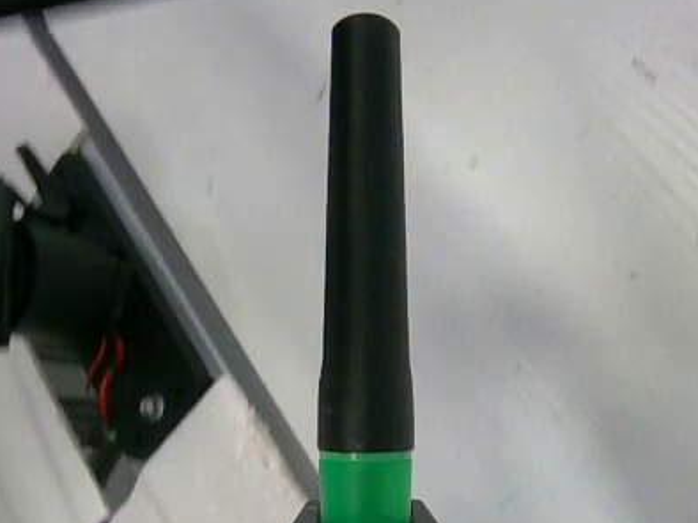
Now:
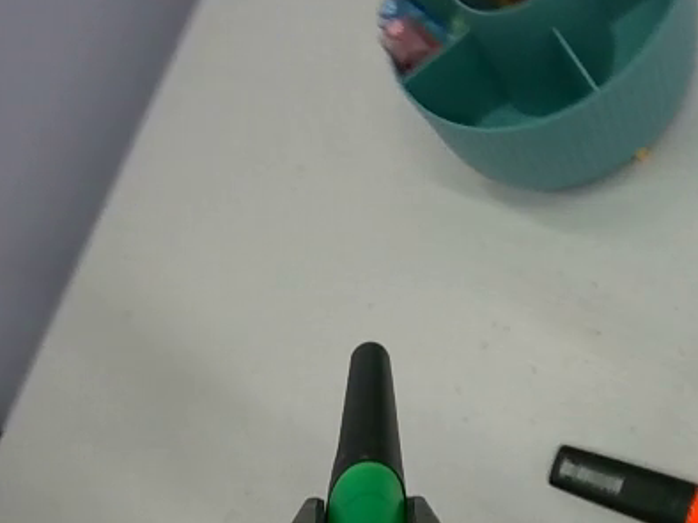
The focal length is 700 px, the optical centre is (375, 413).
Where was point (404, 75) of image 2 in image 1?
out of view
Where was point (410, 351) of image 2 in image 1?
out of view
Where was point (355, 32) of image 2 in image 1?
out of view
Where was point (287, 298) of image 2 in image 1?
out of view
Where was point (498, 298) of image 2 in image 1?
out of view
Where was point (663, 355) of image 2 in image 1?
out of view
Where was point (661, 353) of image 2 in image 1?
out of view
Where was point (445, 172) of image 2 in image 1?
out of view
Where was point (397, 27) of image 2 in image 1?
out of view
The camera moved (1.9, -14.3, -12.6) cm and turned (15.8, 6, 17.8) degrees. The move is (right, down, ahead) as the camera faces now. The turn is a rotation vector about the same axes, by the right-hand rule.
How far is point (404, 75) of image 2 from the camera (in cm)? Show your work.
In image 1: out of view, so can't triangulate
Depth ≈ 36.5 cm
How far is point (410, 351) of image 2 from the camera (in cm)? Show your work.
In image 1: out of view, so can't triangulate
Depth ≈ 44.0 cm
